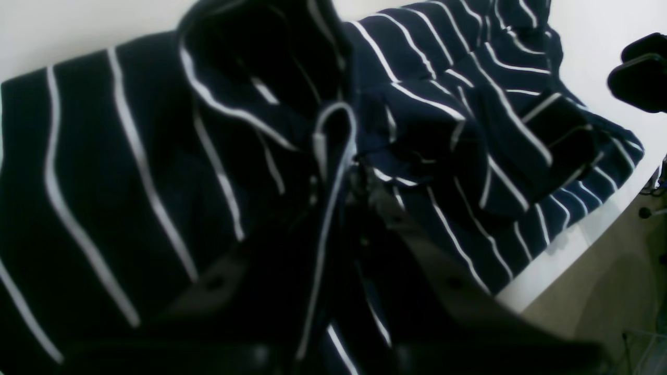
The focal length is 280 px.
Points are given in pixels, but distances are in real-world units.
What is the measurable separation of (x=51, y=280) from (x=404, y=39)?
0.714ft

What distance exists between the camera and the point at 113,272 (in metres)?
0.115

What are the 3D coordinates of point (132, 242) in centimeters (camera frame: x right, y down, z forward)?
(-8.7, 2.2, 11.9)

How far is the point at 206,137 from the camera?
127mm

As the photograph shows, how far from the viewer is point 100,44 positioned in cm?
12.6

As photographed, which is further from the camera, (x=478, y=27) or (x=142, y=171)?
(x=478, y=27)

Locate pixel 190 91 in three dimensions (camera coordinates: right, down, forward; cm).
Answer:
(-6.5, -4.4, 12.4)

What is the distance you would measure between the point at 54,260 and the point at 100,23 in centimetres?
10.6

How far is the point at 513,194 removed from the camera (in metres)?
0.177

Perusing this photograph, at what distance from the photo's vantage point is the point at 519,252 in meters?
0.198

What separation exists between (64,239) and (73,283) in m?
0.017

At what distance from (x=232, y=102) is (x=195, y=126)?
19mm

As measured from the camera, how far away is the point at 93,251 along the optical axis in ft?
0.373

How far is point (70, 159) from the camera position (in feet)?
0.374

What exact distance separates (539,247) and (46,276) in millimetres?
279

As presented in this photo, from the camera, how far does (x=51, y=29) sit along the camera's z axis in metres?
0.121

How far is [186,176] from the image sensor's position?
126 millimetres

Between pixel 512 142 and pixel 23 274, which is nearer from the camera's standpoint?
pixel 23 274

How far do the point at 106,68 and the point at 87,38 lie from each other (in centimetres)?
1.9

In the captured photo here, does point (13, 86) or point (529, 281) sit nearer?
point (13, 86)

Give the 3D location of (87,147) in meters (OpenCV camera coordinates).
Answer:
(-0.105, -0.018, 0.116)
